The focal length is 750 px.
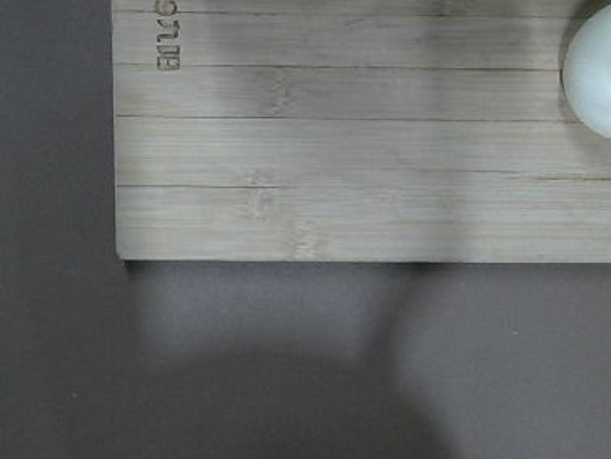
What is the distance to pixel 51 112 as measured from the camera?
0.324m

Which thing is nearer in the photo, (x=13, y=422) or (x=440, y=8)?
(x=440, y=8)

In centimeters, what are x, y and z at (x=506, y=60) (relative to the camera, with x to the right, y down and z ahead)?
(8.5, -7.1, 31.5)

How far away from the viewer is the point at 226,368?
0.354 meters

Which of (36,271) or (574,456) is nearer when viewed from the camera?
(36,271)

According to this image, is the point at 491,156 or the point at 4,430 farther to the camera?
the point at 4,430

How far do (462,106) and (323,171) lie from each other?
6.6cm

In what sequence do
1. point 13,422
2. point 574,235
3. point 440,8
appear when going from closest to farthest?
point 440,8
point 574,235
point 13,422

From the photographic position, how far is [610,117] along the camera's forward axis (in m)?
0.298

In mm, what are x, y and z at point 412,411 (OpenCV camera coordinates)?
(50, 85, 362)

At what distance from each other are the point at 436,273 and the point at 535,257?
4.4cm

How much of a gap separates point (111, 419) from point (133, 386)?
1.9cm

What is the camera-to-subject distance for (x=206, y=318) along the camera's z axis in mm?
348

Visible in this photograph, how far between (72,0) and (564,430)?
0.299 meters

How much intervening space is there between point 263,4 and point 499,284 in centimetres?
16.5

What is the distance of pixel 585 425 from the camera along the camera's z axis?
0.366m

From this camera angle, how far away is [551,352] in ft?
1.171

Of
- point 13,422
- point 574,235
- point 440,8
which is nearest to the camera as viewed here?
point 440,8

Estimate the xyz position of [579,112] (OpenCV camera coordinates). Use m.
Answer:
(0.113, -0.048, 0.309)

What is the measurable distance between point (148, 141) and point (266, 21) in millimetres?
72

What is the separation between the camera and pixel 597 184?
0.328 m

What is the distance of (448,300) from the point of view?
0.350m

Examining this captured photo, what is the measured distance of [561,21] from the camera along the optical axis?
312 mm
